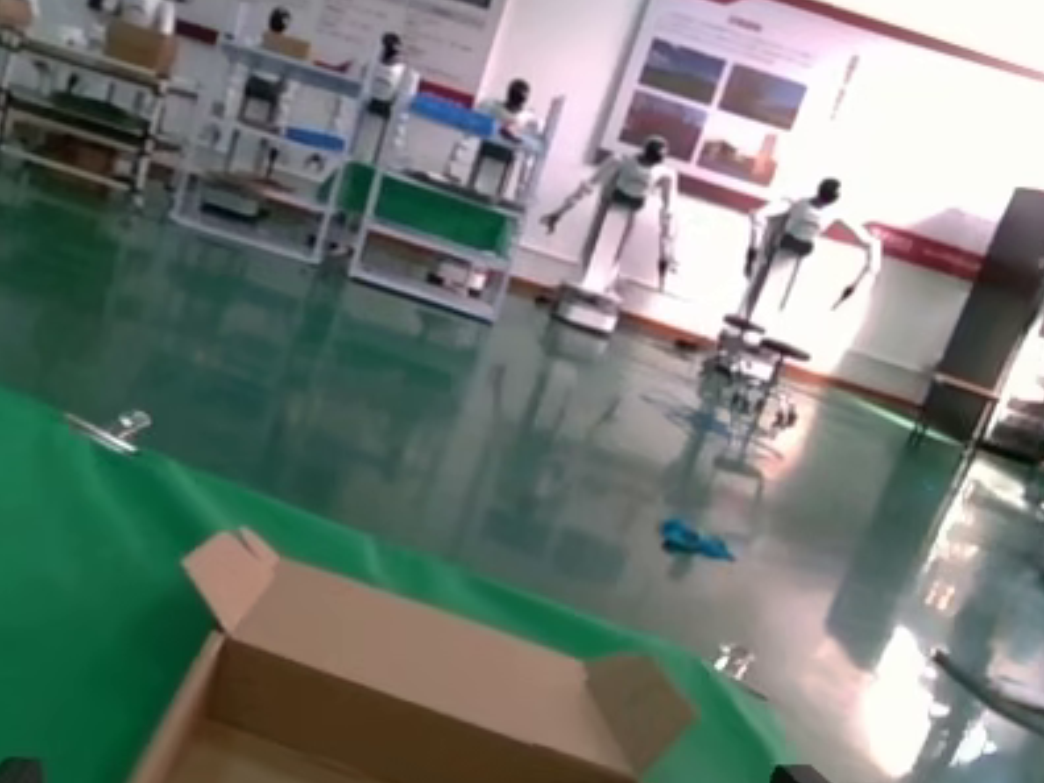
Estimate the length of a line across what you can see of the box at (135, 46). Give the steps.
Real span ≈ 34.0 cm
Edge pixels: (106, 38), (174, 57)
Apparent span = √((174 - 106)² + (57 - 38)²) = 71 px
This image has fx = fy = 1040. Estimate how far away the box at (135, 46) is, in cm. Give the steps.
Depth = focal length × real span / apparent span = 1040 × 34.0 / 71 = 498.0 cm
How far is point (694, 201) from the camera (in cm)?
558.9
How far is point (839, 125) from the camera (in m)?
5.463
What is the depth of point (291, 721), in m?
0.541
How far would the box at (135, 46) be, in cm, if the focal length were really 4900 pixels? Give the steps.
Depth = focal length × real span / apparent span = 4900 × 34.0 / 71 = 2346.5 cm
